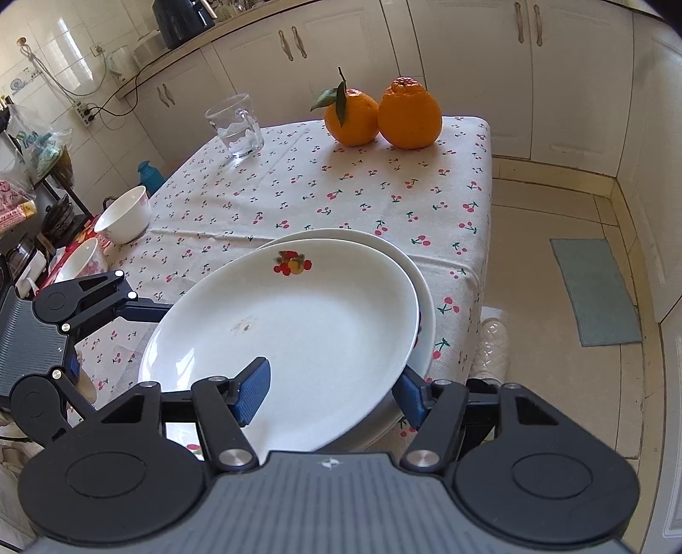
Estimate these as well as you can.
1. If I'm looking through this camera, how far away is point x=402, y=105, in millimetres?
311 mm
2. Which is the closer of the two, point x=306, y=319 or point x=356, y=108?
point x=306, y=319
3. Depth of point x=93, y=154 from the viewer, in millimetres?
1323 mm
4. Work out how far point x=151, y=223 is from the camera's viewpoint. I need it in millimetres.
454 mm
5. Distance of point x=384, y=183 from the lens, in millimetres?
332 mm
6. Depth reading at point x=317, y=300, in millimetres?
201 mm
